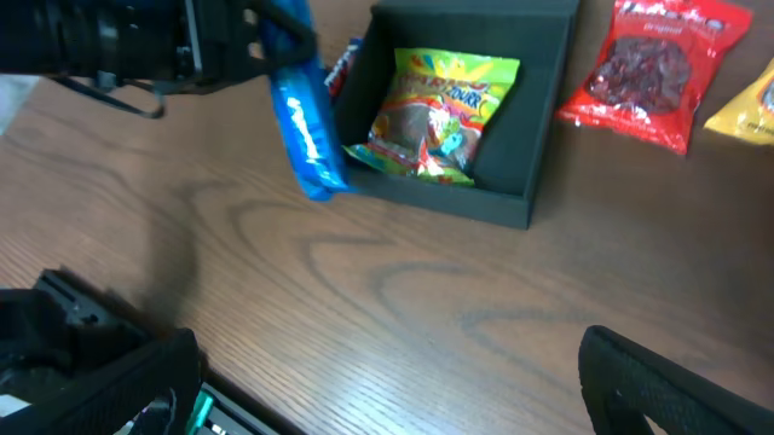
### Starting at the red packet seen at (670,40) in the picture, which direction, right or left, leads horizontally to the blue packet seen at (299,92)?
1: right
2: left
2

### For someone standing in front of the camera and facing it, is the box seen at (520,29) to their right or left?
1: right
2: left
2

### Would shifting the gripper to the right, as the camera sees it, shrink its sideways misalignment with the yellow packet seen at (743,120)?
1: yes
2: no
1

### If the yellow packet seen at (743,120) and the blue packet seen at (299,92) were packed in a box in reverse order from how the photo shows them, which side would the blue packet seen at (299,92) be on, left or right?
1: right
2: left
1

